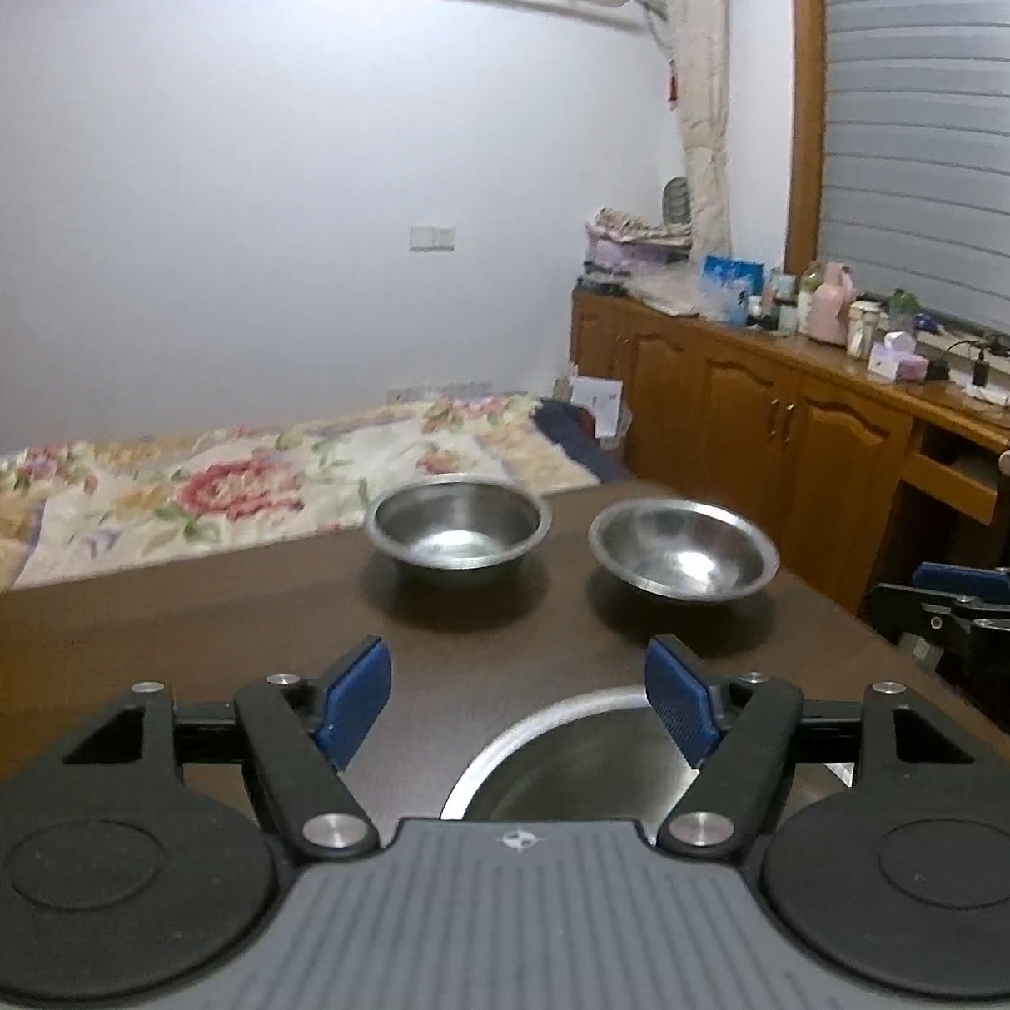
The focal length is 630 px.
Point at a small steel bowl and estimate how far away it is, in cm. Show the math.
Position in the image: (681, 549)
Endpoints: (590, 528), (775, 572)
Apparent span = sqrt((775 - 590)**2 + (572 - 528)**2) = 190 px
True span ~ 12.9 cm
Distance = focal length * true span / apparent span = 630 * 12.9 / 190 = 42.8 cm
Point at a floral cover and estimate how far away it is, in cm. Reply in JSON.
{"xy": [84, 508], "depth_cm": 97.0}
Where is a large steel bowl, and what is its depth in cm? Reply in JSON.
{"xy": [593, 756], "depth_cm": 24.6}
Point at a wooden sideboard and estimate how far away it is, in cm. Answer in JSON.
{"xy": [866, 478], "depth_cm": 124.8}
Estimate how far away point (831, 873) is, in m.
0.050
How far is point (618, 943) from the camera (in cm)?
4.5
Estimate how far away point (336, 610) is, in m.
0.385
